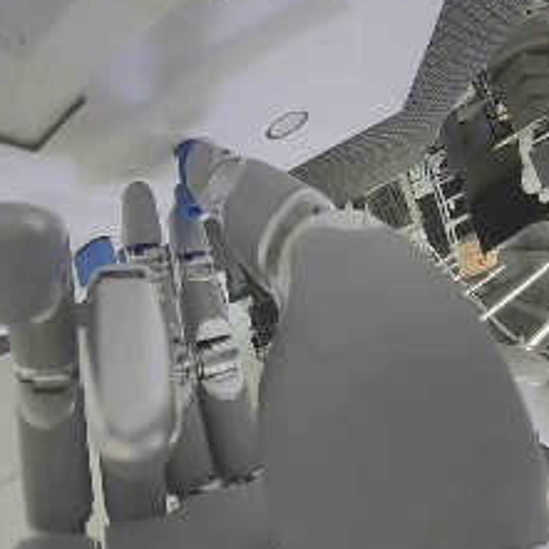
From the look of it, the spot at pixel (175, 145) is 5.0 in from the camera.
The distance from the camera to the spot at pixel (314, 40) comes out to 4.1 in.
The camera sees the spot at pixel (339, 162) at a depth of 12.8 in.
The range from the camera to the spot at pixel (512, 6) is 5.3 in.
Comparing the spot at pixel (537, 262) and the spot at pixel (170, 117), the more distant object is the spot at pixel (537, 262).
